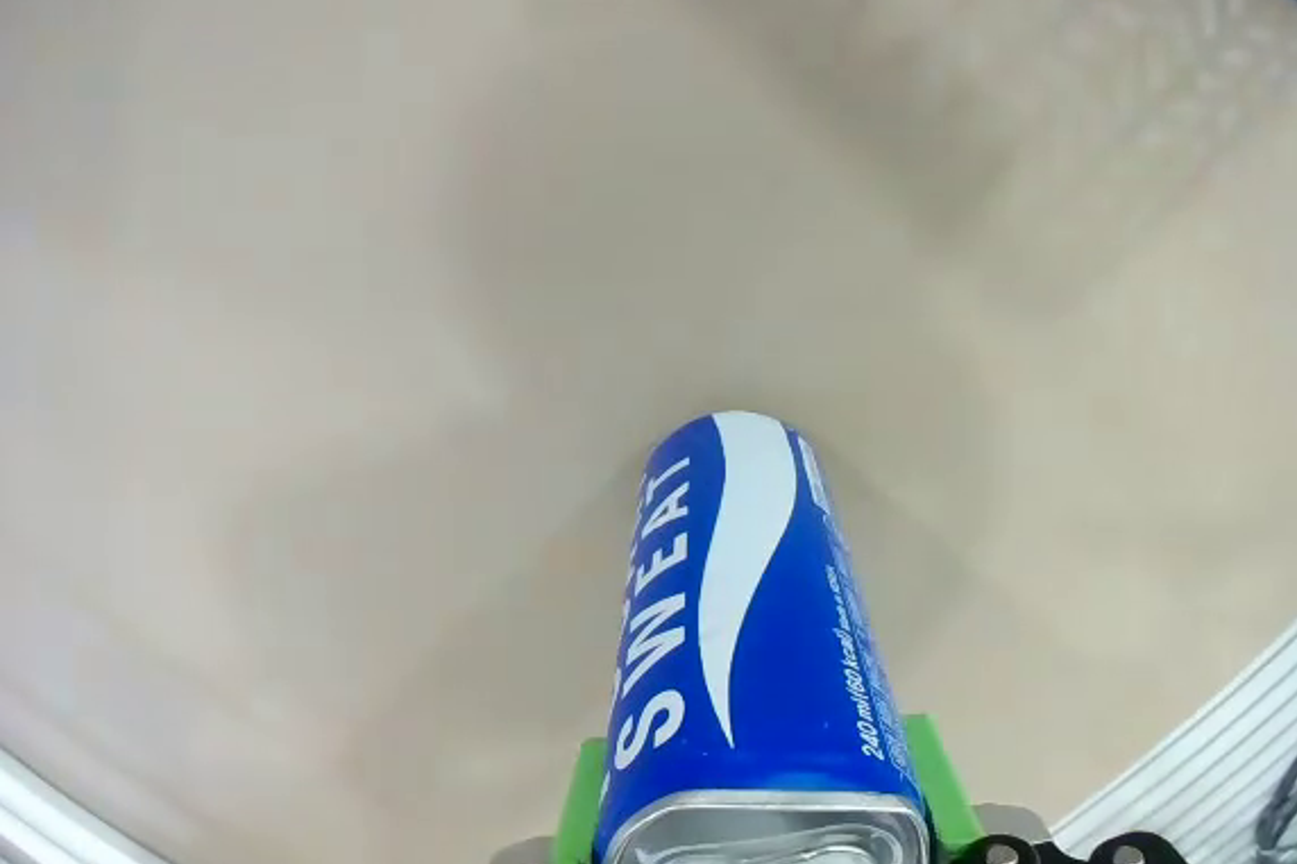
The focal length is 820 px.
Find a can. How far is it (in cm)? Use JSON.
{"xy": [763, 842], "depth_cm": 10.5}
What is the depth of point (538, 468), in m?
0.22
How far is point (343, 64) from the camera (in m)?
0.16
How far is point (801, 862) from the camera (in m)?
0.11
